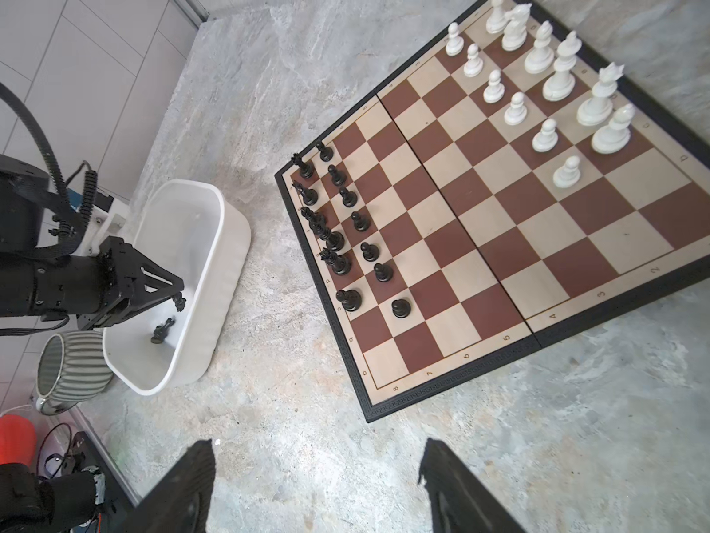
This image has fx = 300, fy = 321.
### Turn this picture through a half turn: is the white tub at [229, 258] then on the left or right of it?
Right.

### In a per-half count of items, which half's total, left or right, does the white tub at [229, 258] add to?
Left.

